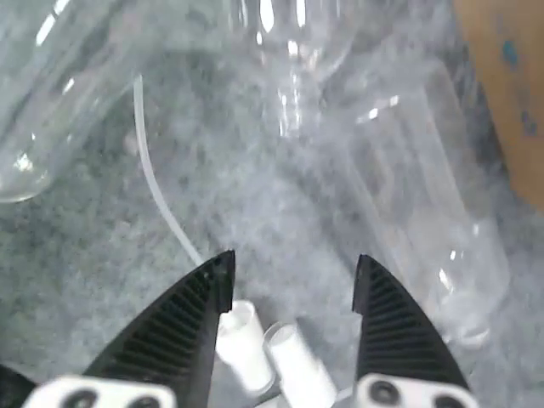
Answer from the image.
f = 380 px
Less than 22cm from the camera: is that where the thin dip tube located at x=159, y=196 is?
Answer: yep
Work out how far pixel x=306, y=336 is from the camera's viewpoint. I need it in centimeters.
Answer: 19.1cm from the camera.
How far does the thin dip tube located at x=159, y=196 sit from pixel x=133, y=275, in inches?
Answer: Roughly 1.7in.
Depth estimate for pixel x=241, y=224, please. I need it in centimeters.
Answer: The depth is 17.0cm.
